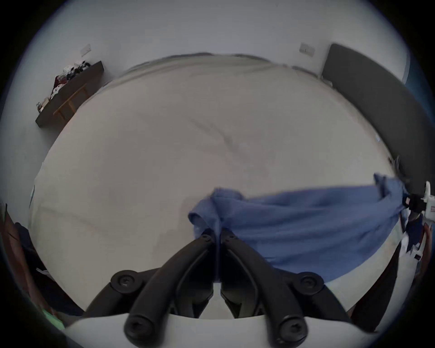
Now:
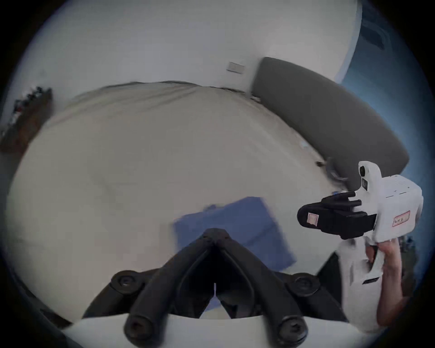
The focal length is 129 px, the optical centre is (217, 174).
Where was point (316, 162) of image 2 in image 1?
[388, 158]
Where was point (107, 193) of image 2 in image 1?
[230, 145]
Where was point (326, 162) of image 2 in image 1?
[394, 160]
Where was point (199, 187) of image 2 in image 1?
[331, 155]
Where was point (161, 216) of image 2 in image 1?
[312, 181]
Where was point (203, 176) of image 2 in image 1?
[330, 146]
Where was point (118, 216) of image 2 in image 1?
[258, 176]
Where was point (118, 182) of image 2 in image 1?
[245, 134]
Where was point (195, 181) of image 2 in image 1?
[326, 149]
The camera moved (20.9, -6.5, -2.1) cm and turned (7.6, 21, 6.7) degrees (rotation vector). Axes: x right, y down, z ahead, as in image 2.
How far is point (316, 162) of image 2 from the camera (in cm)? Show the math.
Same point in image 1: (388, 158)
Lens distortion: too large to triangulate
Estimated depth ≈ 61.5 cm
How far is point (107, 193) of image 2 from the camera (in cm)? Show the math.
Same point in image 1: (230, 145)
Lens distortion: too large to triangulate
Estimated depth ≈ 24.1 cm
